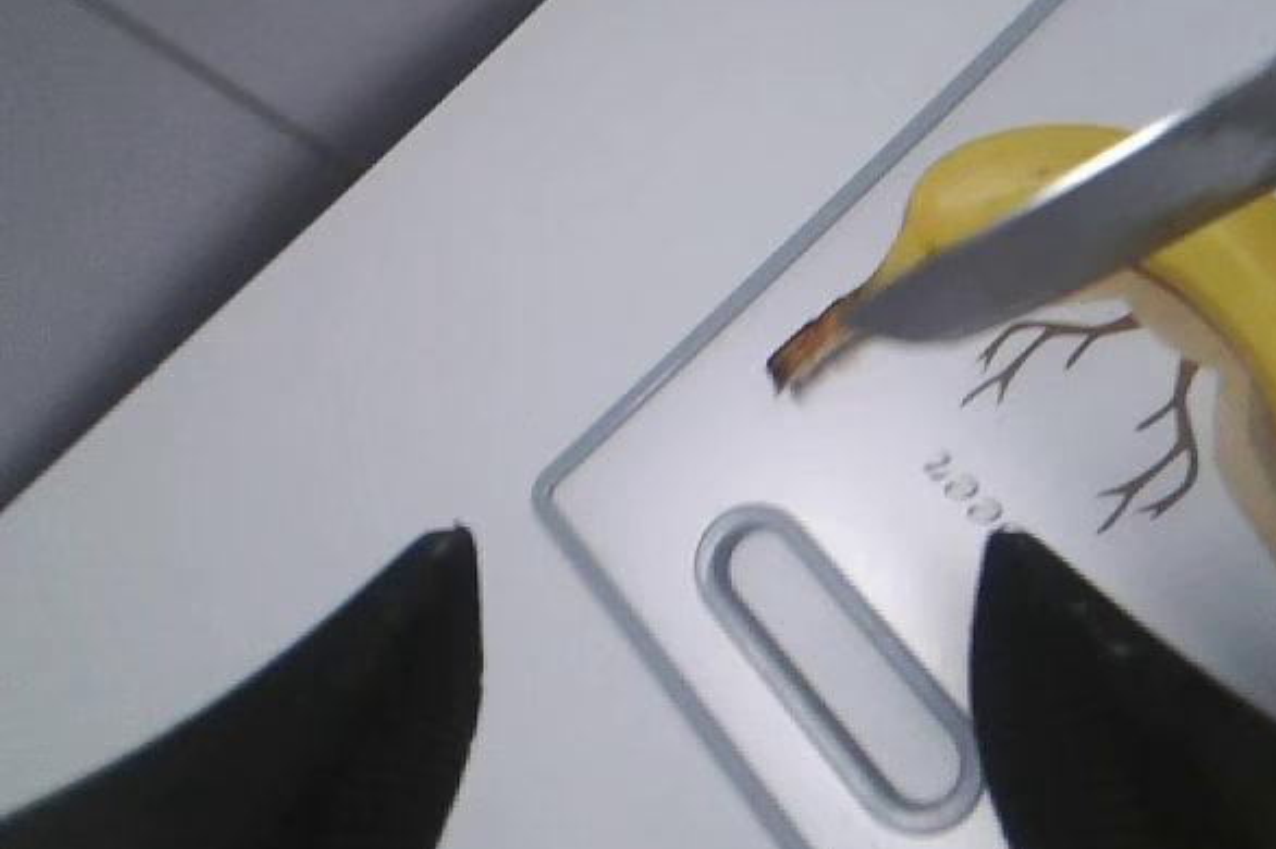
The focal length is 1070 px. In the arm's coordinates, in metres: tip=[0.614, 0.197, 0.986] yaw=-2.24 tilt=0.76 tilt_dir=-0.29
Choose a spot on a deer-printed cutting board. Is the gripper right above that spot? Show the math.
Deer-printed cutting board: pixel (1100, 425)
Going straight down, the gripper lands at: (955, 667)
Offset right in the picture ≈ 0.047 m
Offset up in the picture ≈ 0.068 m
Picture right, in the arm's axes = (cos(yaw), sin(yaw)) = (cos(-2.24), sin(-2.24)) = (-0.620, -0.784)
Picture up, in the arm's axes = (-sin(yaw), cos(yaw)) = (0.784, -0.620)
Move = offset right * picture right + offset up * picture up = 0.047 * (-0.620, -0.784) + 0.068 * (0.784, -0.620) = (0.024, -0.079) m
Target = tip + move = (0.614, 0.197) + (0.024, -0.079) = (0.638, 0.118) m
Length of the move = sqrt(0.024^2 + (-0.079)^2) = 0.083 m
Lined up (within 0.02 m)? 0.083 >= 0.02, so no
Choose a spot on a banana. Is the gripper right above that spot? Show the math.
Banana: pixel (1259, 273)
Going straight down, the gripper lands at: (955, 667)
Offset right in the picture ≈ 0.090 m
Offset up in the picture ≈ 0.101 m
Picture right, in the arm's axes = (cos(yaw), sin(yaw)) = (cos(-2.24), sin(-2.24)) = (-0.620, -0.784)
Picture up, in the arm's axes = (-sin(yaw), cos(yaw)) = (0.784, -0.620)
Move = offset right * picture right + offset up * picture up = 0.090 * (-0.620, -0.784) + 0.101 * (0.784, -0.620) = (0.023, -0.133) m
Target = tip + move = (0.614, 0.197) + (0.023, -0.133) = (0.637, 0.064) m
Length of the move = sqrt(0.023^2 + (-0.133)^2) = 0.135 m
Lined up (within 0.02 m)? 0.135 >= 0.02, so no
